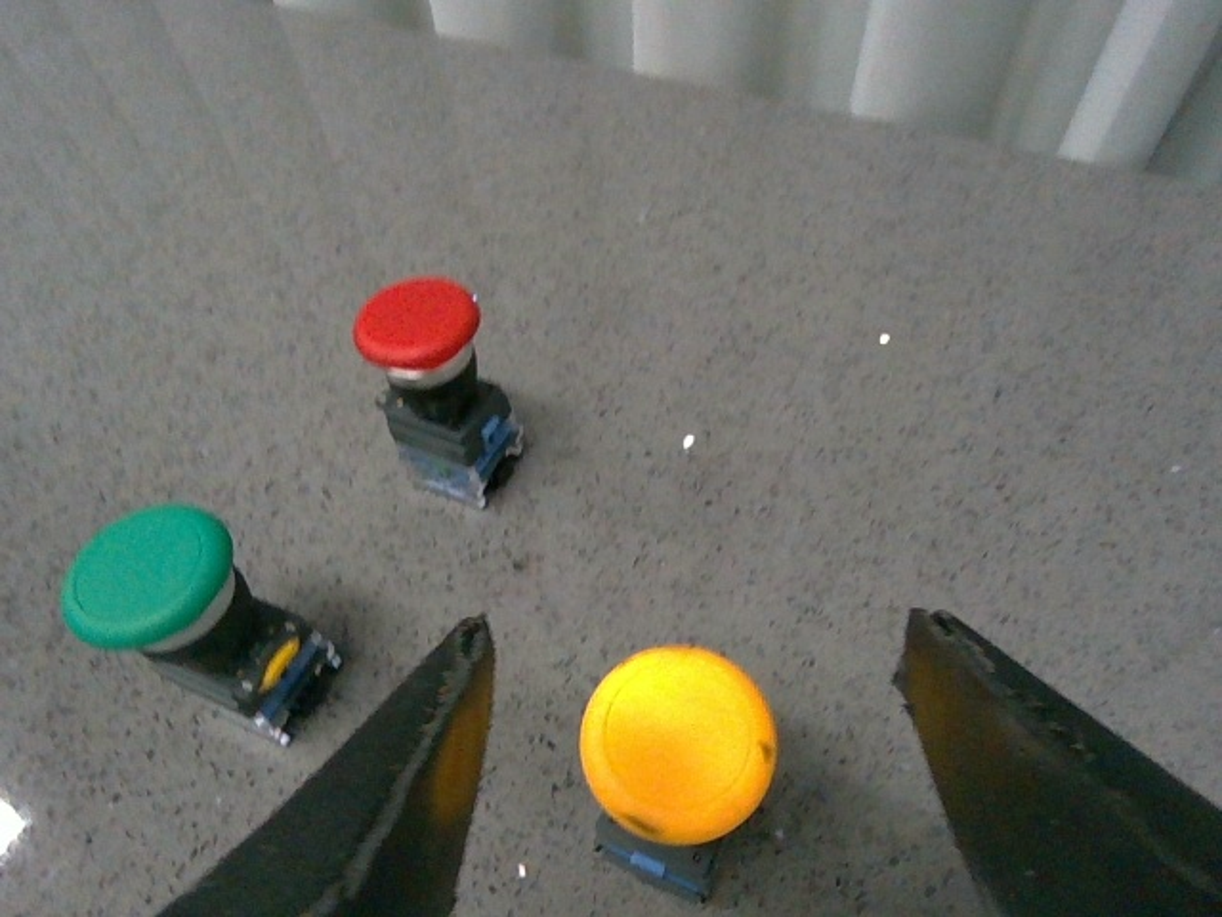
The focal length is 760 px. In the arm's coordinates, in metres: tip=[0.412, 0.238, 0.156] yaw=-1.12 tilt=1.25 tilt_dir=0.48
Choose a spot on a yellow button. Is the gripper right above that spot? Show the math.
Yellow button: at (678, 746)
Spot straight below the gripper: (674, 785)
Error right in the picture ≈ 0.001 m
Error up in the picture ≈ 0.007 m
Picture right, in the arm's axes = (cos(yaw), sin(yaw)) = (cos(-1.12), sin(-1.12)) = (0.436, -0.900)
Picture up, in the arm's axes = (-sin(yaw), cos(yaw)) = (0.900, 0.436)
Move = error right · picture right + error up · picture up = 0.001 · (0.436, -0.900) + 0.007 · (0.900, 0.436) = (0.007, 0.002) m
New position = tip + move = (0.412, 0.238) + (0.007, 0.002) = (0.419, 0.240) m
Length of the move = √(0.007² + 0.002²) = 0.007 m
Lined up (within 0.02 m)? 0.007 < 0.02, so yes
